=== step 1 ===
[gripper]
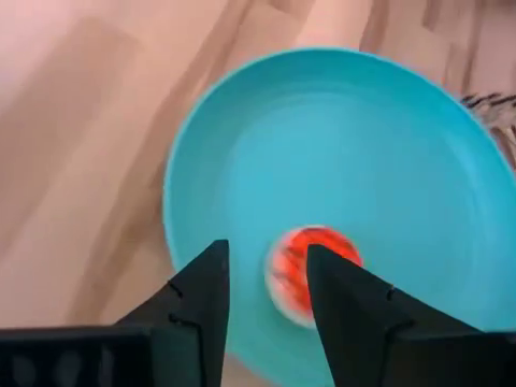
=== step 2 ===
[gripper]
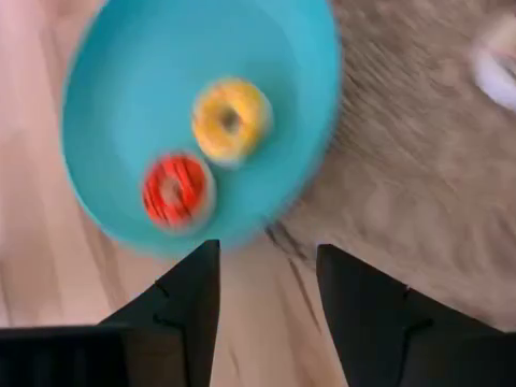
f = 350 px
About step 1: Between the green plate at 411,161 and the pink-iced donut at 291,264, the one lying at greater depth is the green plate.
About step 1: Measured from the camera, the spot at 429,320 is 6cm away.
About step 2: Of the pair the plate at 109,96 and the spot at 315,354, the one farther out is the plate at 109,96.
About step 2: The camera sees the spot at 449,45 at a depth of 19cm.
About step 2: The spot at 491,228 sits 17cm from the camera.
